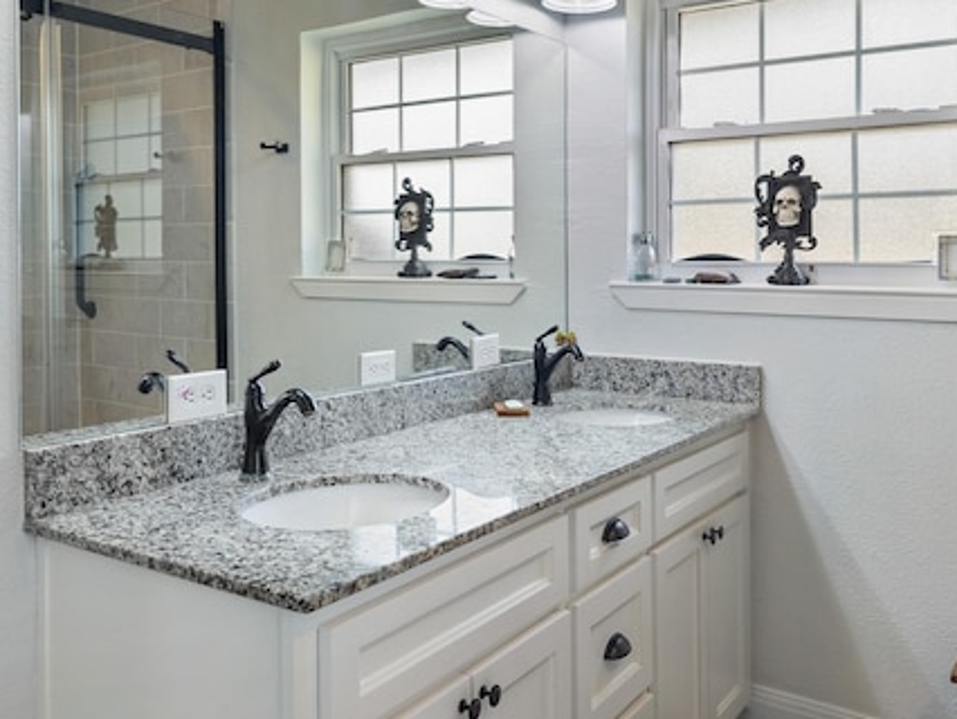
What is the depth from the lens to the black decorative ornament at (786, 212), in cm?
242.4
